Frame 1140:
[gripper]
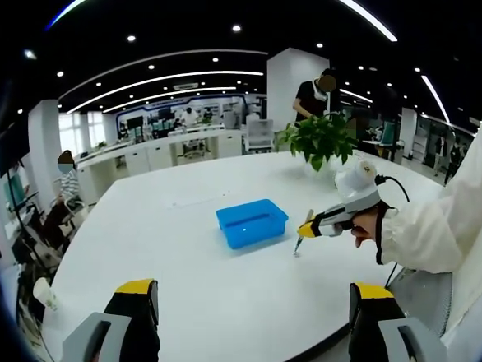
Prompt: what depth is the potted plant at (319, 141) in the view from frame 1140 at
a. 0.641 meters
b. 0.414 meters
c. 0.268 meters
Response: a

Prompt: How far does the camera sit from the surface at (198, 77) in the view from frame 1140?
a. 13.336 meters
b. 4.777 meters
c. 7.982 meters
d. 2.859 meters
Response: b

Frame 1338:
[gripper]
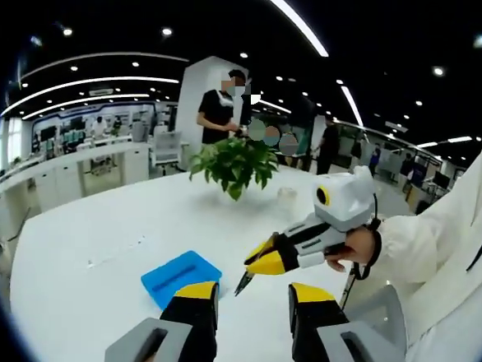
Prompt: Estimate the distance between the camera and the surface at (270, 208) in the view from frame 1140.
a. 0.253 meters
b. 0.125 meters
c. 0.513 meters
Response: c

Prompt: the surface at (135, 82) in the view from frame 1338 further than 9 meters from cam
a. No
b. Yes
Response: a

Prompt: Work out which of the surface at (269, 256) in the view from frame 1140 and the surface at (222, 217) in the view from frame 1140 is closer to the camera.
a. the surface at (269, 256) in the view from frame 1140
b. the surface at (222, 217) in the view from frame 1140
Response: a

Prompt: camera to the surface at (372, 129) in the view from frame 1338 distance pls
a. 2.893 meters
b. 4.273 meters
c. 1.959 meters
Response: b

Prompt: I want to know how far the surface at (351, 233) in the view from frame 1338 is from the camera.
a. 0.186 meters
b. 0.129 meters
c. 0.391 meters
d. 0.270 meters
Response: a

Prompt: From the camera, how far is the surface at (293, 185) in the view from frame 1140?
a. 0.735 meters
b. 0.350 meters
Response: a

